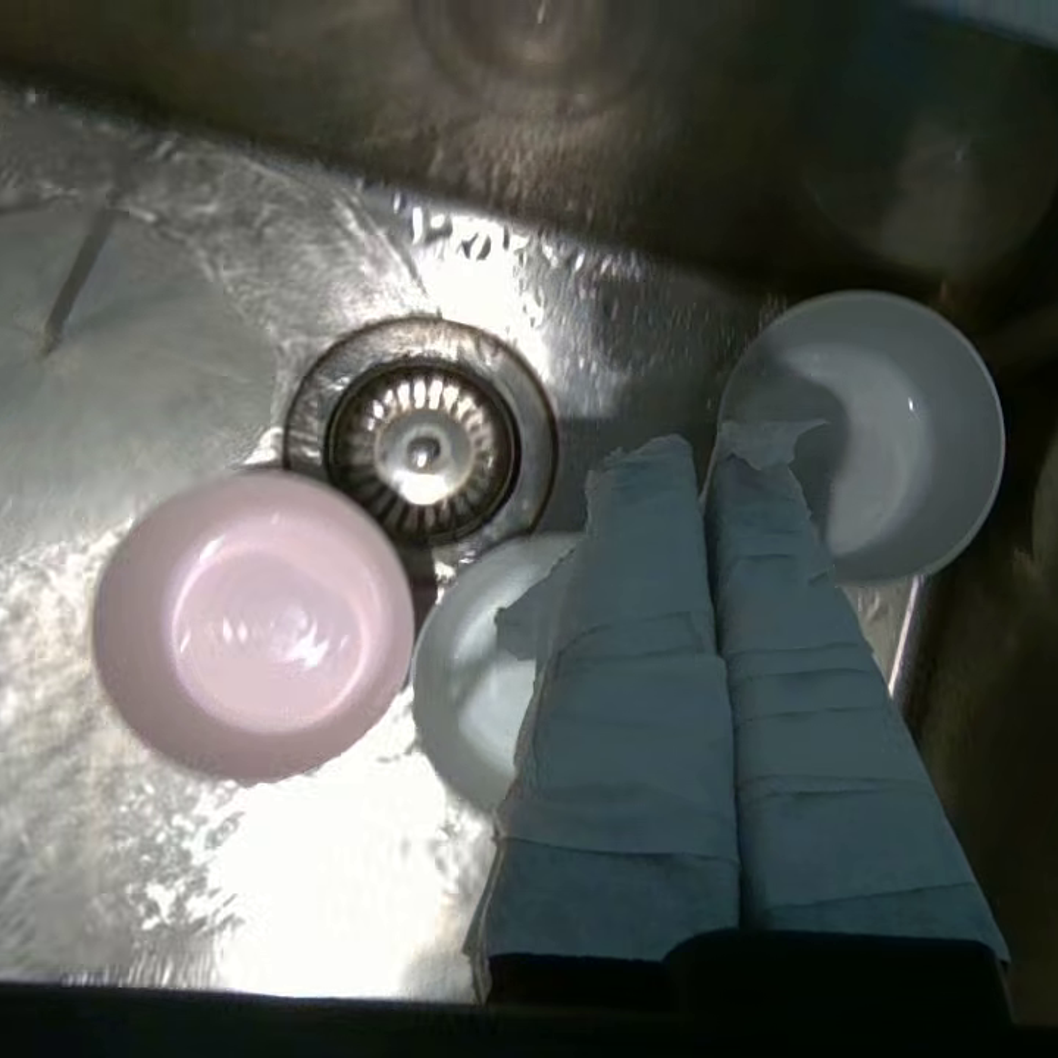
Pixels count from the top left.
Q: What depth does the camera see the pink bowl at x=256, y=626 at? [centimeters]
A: 40.5
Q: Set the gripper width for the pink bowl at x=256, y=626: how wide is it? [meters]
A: 0.133
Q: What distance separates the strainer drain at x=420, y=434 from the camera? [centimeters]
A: 42.2
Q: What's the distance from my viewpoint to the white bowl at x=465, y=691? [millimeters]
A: 411
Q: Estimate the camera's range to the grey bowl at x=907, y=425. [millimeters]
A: 429
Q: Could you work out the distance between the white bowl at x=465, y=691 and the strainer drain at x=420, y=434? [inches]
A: 4.5
